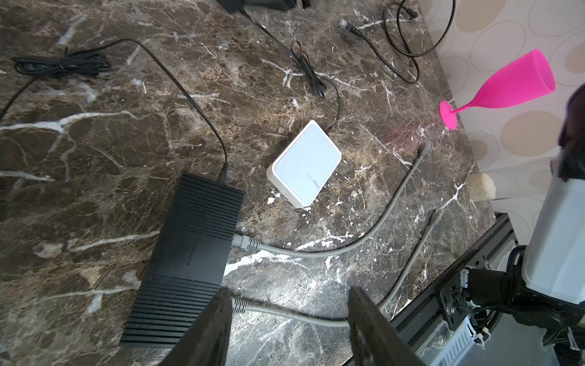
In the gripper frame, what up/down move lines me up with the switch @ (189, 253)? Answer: Down: 2.1 in
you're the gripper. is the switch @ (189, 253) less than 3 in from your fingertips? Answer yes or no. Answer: No
